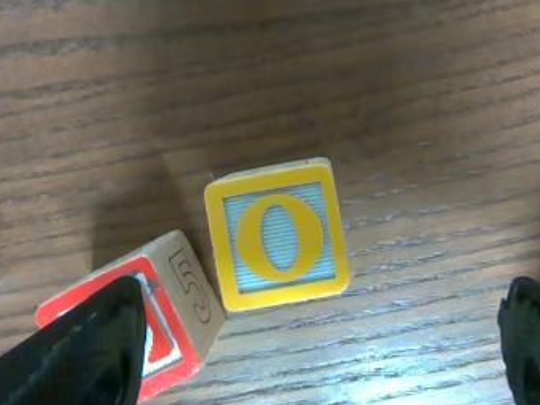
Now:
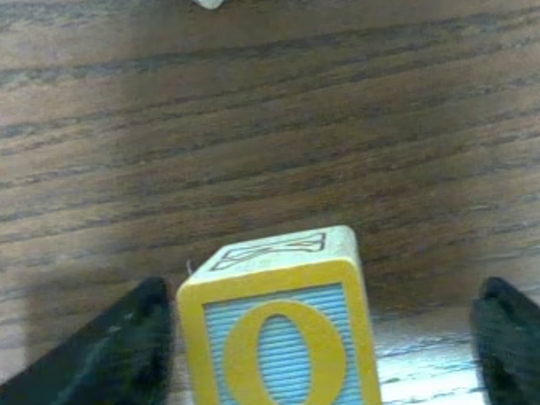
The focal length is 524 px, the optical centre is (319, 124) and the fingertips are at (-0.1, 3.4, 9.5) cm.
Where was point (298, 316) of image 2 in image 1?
[290, 206]
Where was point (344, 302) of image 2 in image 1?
[322, 196]
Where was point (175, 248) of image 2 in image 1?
[194, 176]
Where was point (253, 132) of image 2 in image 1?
[253, 88]
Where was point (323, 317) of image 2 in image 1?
[308, 206]
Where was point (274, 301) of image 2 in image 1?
[272, 195]
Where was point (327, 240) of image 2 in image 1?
[309, 161]
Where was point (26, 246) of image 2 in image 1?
[76, 176]
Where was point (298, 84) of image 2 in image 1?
[287, 51]
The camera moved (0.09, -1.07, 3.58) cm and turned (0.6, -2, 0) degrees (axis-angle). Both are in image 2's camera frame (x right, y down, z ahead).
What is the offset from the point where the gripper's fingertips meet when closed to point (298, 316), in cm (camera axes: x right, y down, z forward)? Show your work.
Match in image 1: (290, 206)
Lens distortion: small
Corrected for the turn = (290, 206) rotated by (-0.6, 2, 0) degrees = (308, 212)
Disparity in y = 212 - 316 = -104 px
Pixels from centre = 212 - 124 = 88 px
Depth = (focal length × move down - pixels from centre × move ahead) / disparity = (524 × (-1.07) - 88 × 3.58) / (-104) = (-560.68 - 315.04) / (-104) = -875.72 / (-104) = 8.4 cm
Right of the camera = (x - centre x) × depth / focal length = (298 - 319) × 8.4 / 524 = -0.3 cm
Down from the camera = (y - centre y) × depth / focal length = (316 - 124) × 8.4 / 524 = 3.1 cm
From the fingertips = (right, down, depth) - fingertips = (-0.3, 3.1, 8.4) - (-0.1, 3.4, 9.5) = (-0.2, -0.3, -1.1) cm
If I closed now, would that point be between the fingertips? yes
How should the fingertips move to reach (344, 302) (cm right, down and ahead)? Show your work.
Match in image 1: (322, 196)
Lens distortion: small
Corrected for the turn = (322, 196) rotated by (-0.6, 2, 0) degrees = (340, 202)
Disparity in y = 202 - 302 = -100 px
Pixels from centre = 202 - 124 = 78 px
Depth = (focal length × move down - pixels from centre × move ahead) / disparity = (524 × (-1.07) - 78 × 3.58) / (-100) = (-560.68 - 279.24) / (-100) = -839.92 / (-100) = 8.4 cm
Right of the camera = (x - centre x) × depth / focal length = (344 - 319) × 8.4 / 524 = 0.4 cm
Down from the camera = (y - centre y) × depth / focal length = (302 - 124) × 8.4 / 524 = 2.9 cm
From the fingertips = (right, down, depth) - fingertips = (0.4, 2.9, 8.4) - (-0.1, 3.4, 9.5) = (0.5, -0.5, -1.1) cm
If I closed now, would that point be between the fingertips? yes
